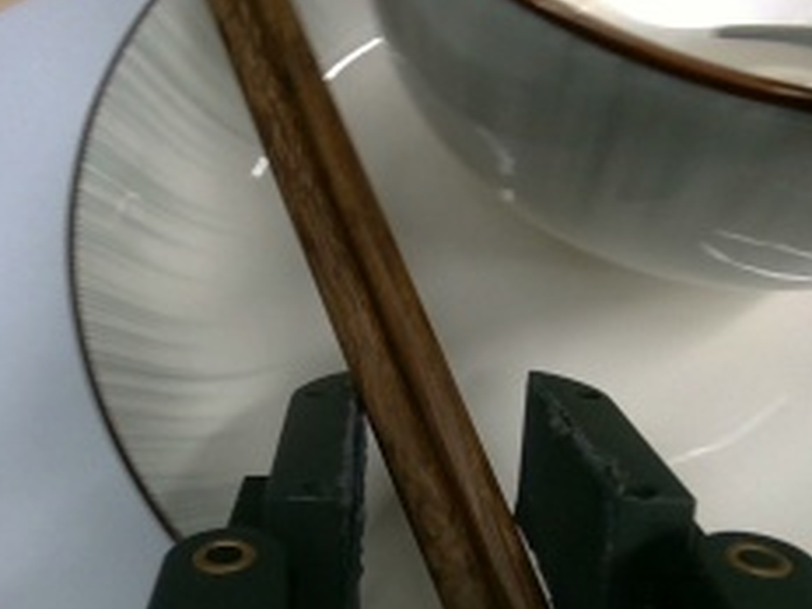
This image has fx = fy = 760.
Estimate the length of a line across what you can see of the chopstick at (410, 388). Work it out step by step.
Physical size ≈ 1.1 cm
Edges: (366, 407), (450, 372)
Size in the image = √((450 - 366)² + (407 - 372)²) = 91 px
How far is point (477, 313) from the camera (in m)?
0.14
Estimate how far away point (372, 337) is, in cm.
9.5
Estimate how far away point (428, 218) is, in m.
0.14
